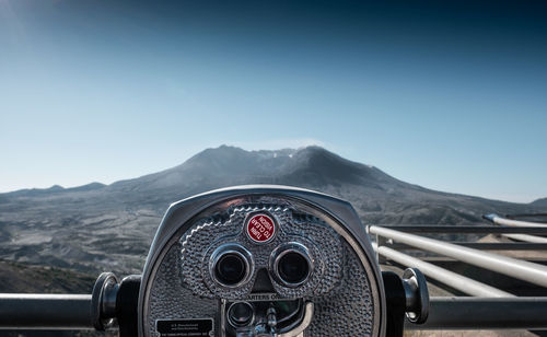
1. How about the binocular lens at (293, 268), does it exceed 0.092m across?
No.
